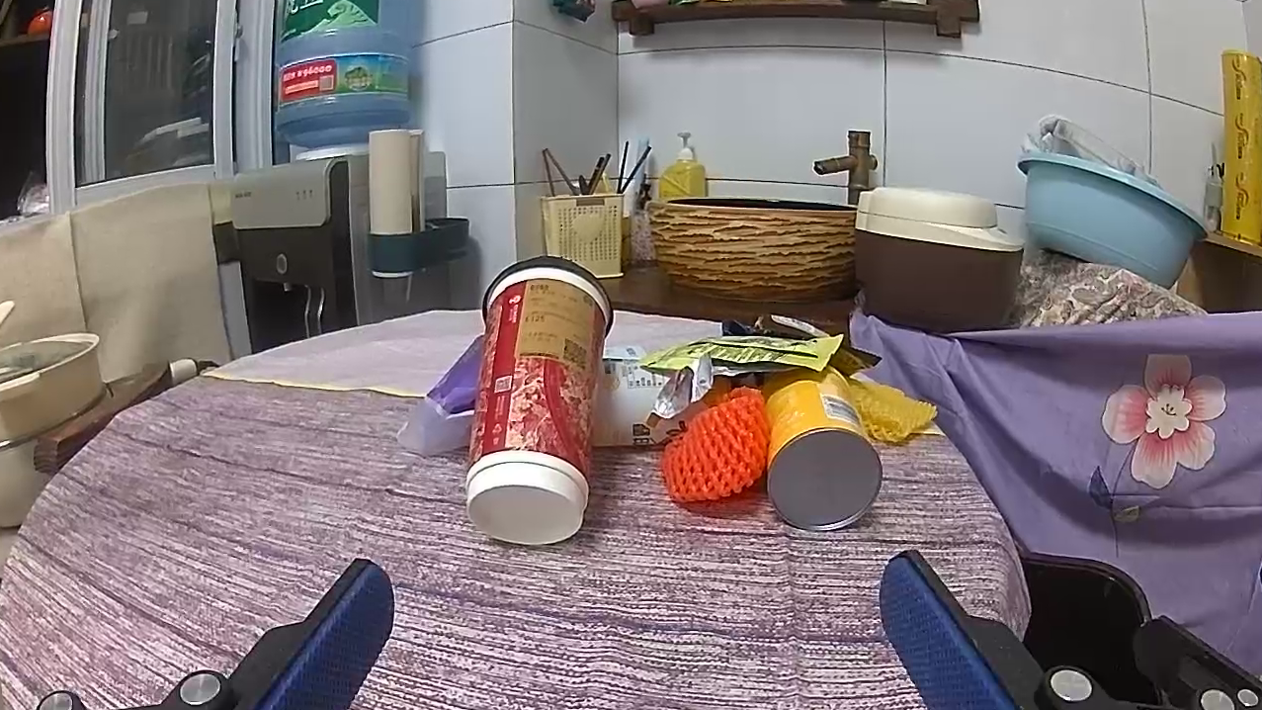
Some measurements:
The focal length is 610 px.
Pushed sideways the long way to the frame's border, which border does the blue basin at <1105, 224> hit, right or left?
left
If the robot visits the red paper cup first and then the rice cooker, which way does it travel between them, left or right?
right
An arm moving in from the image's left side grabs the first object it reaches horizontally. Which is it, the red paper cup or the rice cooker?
the red paper cup
